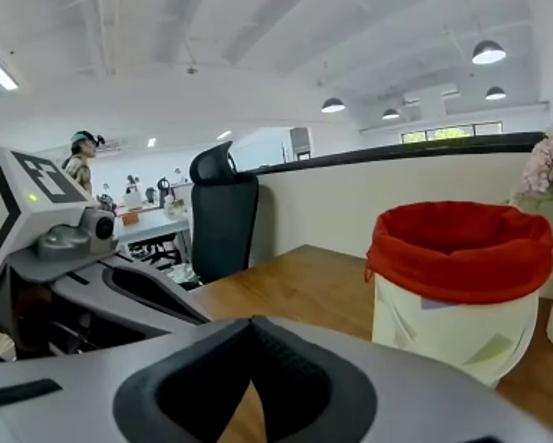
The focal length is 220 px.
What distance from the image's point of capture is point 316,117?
203.32 inches

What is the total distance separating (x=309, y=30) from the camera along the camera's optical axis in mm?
3076

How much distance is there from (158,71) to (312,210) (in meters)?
4.465

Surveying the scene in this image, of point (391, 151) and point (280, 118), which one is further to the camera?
point (280, 118)

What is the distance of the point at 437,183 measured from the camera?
0.390m

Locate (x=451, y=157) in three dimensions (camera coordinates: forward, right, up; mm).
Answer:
(355, 341, 118)

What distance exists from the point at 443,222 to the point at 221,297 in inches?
17.80

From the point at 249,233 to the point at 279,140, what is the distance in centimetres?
513.8

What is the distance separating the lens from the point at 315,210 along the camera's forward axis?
2.268ft

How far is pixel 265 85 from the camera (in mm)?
4351

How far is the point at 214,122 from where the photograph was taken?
4140 millimetres

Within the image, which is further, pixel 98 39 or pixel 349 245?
pixel 98 39

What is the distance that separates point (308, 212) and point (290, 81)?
506.9 centimetres

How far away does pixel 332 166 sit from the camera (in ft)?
1.957

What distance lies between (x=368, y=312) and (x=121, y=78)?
485.0 centimetres

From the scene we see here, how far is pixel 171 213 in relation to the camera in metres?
1.755

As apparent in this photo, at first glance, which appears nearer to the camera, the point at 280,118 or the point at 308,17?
the point at 308,17

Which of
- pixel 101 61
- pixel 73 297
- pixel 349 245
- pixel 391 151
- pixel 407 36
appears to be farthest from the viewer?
pixel 407 36

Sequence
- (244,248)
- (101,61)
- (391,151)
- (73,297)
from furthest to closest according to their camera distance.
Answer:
(101,61) > (244,248) > (391,151) > (73,297)

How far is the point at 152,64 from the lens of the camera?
314.5 centimetres

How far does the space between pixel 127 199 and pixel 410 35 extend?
5757 mm

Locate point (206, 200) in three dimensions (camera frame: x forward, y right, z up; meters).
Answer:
(1.014, -0.341, 0.100)

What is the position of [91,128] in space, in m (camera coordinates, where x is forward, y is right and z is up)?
(2.979, -3.392, 1.698)
